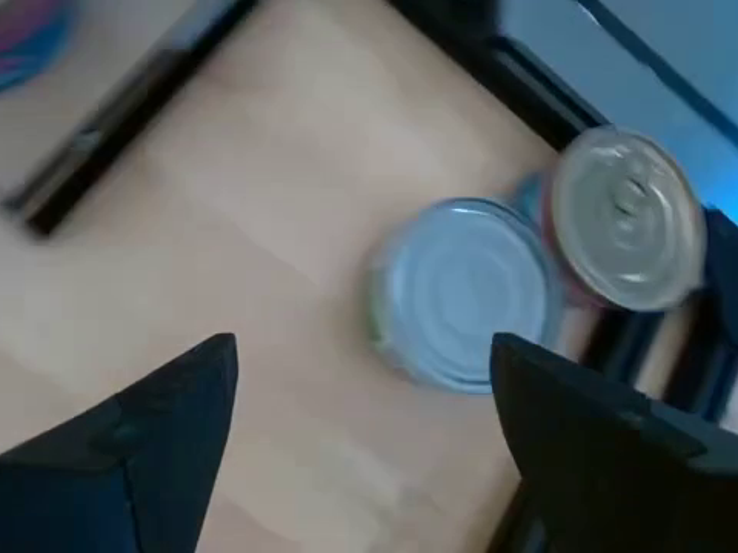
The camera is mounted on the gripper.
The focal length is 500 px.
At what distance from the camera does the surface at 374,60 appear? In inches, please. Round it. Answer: around 11 in
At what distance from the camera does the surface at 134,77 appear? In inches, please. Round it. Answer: around 9 in
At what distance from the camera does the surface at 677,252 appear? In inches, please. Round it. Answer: around 11 in
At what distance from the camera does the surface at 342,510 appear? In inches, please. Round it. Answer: around 9 in
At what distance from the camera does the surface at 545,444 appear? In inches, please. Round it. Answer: around 4 in
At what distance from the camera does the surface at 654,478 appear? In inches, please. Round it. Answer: around 3 in
